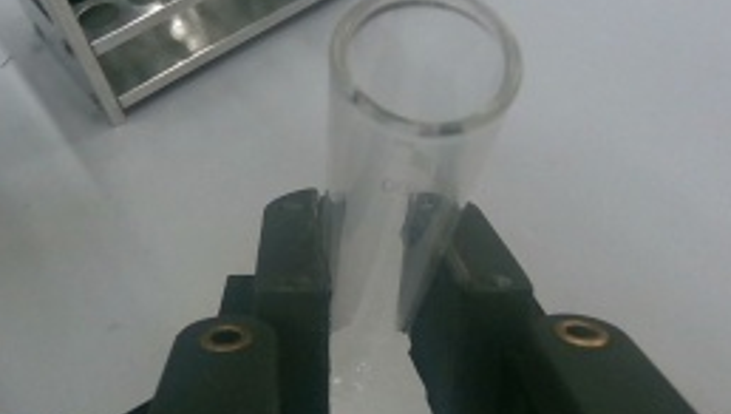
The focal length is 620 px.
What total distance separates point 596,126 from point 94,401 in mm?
221

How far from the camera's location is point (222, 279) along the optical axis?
0.225m

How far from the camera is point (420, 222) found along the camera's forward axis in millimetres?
75

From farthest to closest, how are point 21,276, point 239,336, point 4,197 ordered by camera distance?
point 4,197 > point 21,276 > point 239,336

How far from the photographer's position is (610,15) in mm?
307

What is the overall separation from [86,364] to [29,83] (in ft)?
0.543

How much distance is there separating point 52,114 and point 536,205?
22.3cm

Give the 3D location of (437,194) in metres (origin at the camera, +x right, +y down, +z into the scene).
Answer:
(0.008, -0.001, 0.071)

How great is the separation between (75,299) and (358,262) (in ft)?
0.589

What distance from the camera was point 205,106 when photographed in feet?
0.931

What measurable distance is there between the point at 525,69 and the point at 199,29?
15.0 cm

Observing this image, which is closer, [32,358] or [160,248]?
[32,358]

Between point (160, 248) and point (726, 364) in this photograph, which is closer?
point (726, 364)

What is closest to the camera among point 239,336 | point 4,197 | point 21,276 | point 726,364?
point 239,336

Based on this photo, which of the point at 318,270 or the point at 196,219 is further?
the point at 196,219

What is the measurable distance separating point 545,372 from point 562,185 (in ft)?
0.607

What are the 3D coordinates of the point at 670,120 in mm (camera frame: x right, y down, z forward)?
(124, -35, 263)

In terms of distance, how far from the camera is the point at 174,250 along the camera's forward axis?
0.770 ft

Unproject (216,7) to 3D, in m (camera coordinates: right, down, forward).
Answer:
(-0.069, -0.092, 0.286)

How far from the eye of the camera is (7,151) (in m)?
0.273

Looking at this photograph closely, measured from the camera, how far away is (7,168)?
266mm

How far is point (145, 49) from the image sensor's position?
274 mm

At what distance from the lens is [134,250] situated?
23.6 centimetres
